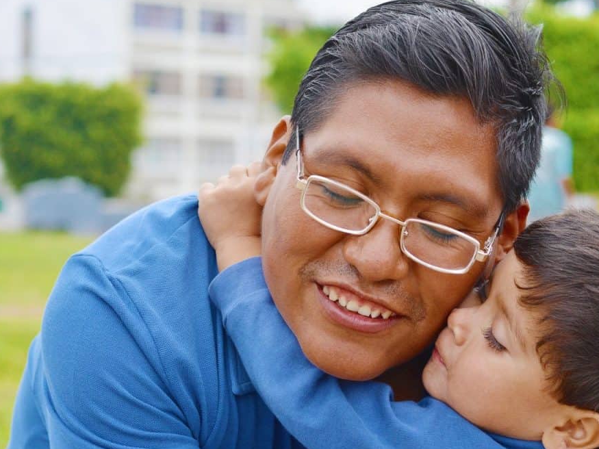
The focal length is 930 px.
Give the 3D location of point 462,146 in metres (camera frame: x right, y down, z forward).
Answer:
(0.35, -0.17, 2.01)

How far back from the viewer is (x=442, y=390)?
222cm

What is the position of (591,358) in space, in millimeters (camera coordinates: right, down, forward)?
(651, 299, 2056)

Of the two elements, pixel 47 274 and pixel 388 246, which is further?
pixel 47 274

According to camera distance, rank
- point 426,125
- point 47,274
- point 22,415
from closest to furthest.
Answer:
point 426,125 → point 22,415 → point 47,274

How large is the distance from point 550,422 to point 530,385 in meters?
0.11

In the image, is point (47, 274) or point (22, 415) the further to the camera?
point (47, 274)

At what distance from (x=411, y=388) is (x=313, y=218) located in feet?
2.15

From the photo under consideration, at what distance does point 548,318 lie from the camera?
2087 mm

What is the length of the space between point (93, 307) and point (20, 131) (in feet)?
101

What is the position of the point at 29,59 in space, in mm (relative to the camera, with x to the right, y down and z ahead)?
(-13574, -8306, 47480)

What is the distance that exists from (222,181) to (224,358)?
0.52 meters

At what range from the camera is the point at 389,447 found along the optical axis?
80.4 inches

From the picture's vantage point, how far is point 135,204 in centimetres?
2649

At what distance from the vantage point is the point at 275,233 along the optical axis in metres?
2.15

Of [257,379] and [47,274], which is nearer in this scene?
[257,379]

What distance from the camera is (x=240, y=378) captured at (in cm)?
214

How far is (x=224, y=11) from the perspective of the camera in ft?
153

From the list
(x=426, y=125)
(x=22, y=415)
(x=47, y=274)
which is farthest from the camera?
(x=47, y=274)

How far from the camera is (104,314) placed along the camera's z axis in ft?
6.62

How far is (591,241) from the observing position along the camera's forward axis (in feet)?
7.00

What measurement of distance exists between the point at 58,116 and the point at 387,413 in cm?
3172

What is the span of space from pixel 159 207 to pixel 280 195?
15.1 inches
